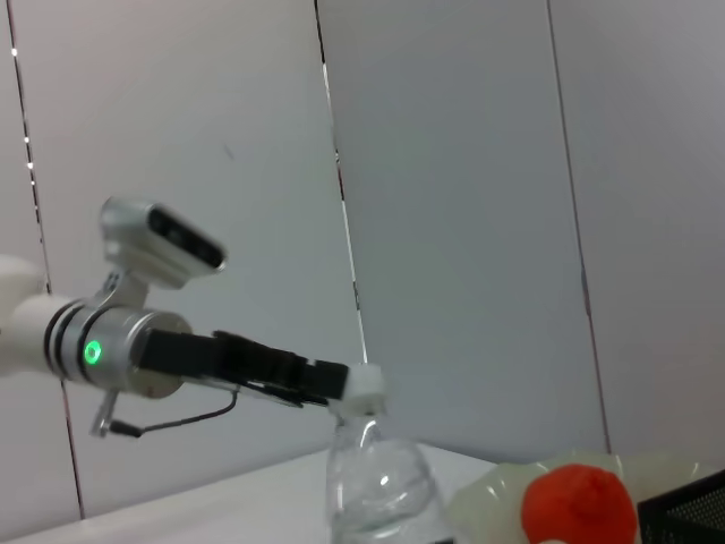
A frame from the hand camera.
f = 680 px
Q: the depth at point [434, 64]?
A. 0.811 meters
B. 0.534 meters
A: A
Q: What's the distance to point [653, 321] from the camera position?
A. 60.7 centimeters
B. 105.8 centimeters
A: A
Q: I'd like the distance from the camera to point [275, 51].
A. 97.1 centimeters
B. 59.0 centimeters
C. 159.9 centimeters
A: A
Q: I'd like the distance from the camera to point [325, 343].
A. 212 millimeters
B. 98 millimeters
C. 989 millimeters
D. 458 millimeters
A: C
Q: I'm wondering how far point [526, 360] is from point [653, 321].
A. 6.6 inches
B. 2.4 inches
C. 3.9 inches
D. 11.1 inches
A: A
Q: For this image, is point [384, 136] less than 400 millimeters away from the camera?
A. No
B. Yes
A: A
